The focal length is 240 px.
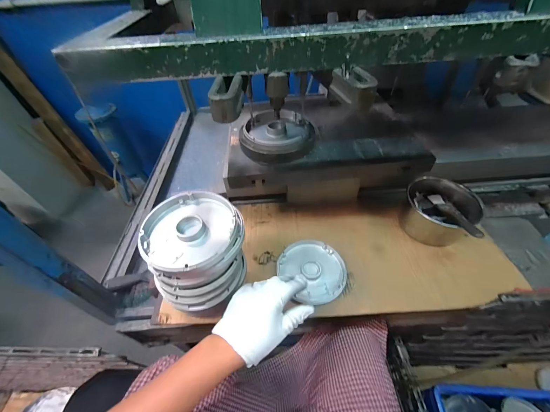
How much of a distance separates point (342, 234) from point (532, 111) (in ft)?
4.080

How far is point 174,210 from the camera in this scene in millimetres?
393

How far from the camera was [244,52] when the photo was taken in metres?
0.256

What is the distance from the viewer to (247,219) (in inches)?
24.10

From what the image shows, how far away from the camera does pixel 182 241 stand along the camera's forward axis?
0.354 metres

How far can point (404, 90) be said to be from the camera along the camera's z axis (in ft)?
3.074

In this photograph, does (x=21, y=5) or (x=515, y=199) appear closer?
(x=515, y=199)

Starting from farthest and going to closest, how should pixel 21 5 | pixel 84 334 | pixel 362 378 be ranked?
pixel 21 5
pixel 84 334
pixel 362 378

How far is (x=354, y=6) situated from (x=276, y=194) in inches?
18.45

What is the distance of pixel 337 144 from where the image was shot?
1.713ft

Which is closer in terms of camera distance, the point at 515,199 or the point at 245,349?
the point at 245,349

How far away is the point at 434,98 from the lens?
1.041 meters

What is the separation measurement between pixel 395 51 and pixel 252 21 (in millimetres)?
157

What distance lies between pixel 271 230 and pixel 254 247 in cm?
6.0

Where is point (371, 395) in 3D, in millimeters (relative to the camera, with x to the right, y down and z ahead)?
(177, 350, 440)

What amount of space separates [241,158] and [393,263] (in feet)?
1.314

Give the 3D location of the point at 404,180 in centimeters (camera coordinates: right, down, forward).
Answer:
(28.8, -5.6, 53.0)

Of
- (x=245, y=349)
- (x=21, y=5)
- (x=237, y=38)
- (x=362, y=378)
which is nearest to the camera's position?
(x=237, y=38)

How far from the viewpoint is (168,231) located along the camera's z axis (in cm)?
36.6

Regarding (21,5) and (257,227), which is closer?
(257,227)

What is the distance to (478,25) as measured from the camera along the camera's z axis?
24.7cm

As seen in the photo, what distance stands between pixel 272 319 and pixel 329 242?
0.300 metres

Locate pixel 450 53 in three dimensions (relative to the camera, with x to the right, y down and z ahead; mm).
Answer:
(196, -171, 267)
